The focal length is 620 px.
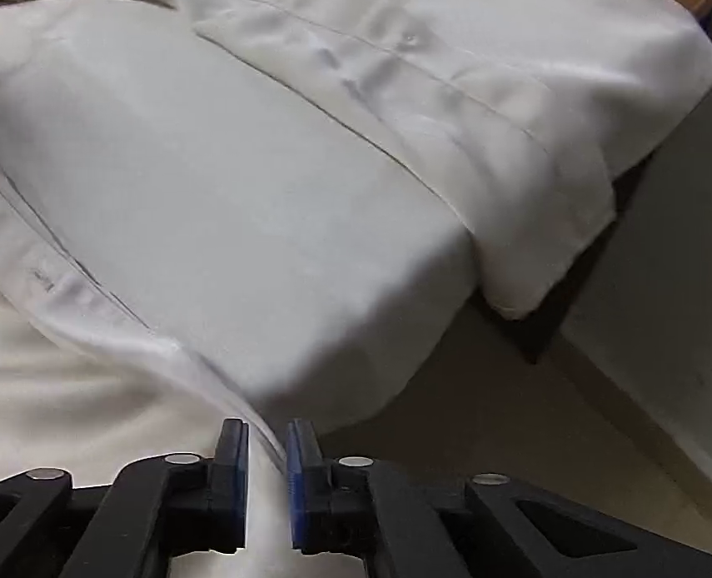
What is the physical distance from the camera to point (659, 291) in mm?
707

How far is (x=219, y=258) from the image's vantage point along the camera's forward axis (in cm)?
24.6

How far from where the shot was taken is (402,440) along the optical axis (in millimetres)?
985

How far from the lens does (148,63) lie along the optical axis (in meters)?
0.30

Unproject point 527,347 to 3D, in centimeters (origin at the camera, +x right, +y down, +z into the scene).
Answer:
(28.3, 9.5, 100.0)

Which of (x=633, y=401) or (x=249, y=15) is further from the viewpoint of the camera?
(x=633, y=401)

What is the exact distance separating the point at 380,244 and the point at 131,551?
19.1 centimetres

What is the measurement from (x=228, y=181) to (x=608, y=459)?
0.89 meters

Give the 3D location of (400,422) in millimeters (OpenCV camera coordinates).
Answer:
(74, 215, 997)

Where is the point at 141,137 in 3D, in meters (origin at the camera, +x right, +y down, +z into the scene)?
(-0.101, -0.073, 0.280)

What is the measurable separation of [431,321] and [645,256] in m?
0.53

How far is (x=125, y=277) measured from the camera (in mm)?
243

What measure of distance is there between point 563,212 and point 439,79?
8.4cm

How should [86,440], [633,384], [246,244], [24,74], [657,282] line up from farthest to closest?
1. [633,384]
2. [657,282]
3. [24,74]
4. [246,244]
5. [86,440]

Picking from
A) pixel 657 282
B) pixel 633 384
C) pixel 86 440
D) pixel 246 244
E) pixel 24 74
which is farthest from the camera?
pixel 633 384

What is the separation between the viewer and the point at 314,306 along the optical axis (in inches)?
9.28

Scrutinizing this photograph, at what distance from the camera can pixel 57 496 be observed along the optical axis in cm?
7.7

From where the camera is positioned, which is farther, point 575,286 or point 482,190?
point 575,286

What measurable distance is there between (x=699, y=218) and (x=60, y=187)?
0.59 meters

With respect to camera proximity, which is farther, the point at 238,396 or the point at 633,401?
the point at 633,401

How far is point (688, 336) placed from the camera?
0.71 meters

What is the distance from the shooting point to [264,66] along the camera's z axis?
0.968ft

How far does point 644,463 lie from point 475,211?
87.2cm
